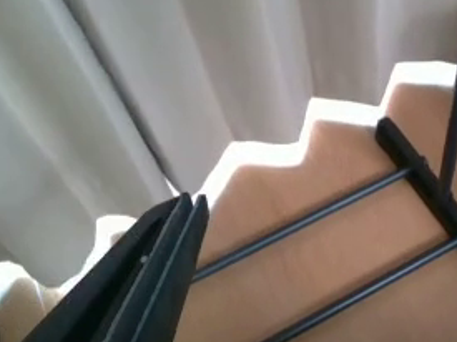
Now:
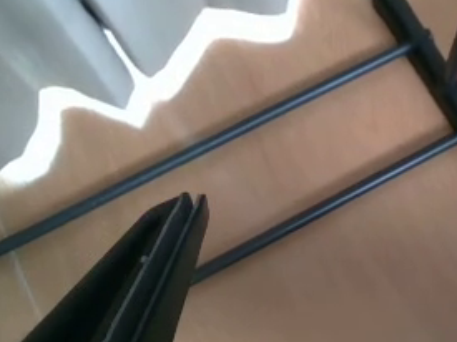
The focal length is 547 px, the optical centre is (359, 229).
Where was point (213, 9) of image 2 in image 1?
[238, 142]
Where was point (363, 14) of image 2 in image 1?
[367, 146]
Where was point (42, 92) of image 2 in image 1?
[99, 220]
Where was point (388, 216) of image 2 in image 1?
[394, 314]
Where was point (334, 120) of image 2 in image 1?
[345, 233]
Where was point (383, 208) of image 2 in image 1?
[389, 306]
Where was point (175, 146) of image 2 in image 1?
[209, 257]
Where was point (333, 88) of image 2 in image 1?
[343, 207]
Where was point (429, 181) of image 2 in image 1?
[430, 282]
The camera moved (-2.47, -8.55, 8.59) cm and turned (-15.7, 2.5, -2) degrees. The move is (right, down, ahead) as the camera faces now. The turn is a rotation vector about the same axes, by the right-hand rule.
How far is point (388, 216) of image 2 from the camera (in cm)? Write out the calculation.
Match in image 1: (394, 314)
Lens distortion: small
With the camera's turn undone = (394, 314) rotated by (15.7, -2.5, 2) degrees = (369, 164)
Shift in y = 164 - 216 = -52 px
Pixels from centre = 164 - 229 = -65 px
Depth = (focal length * move down - pixels from centre * move ahead) / shift = (547 * (-8.55) - (-65) * 8.59) / (-52) = (-4676.85 - (-558.35)) / (-52) = -4118.5 / (-52) = 79.2 cm
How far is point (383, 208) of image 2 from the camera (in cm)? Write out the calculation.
Match in image 1: (389, 306)
Lens distortion: small
With the camera's turn undone = (389, 306) rotated by (15.7, -2.5, 2) degrees = (365, 156)
Shift in y = 156 - 208 = -52 px
Pixels from centre = 156 - 229 = -73 px
Depth = (focal length * move down - pixels from centre * move ahead) / shift = (547 * (-8.55) - (-73) * 8.59) / (-52) = (-4676.85 - (-627.07)) / (-52) = -4049.78 / (-52) = 77.9 cm
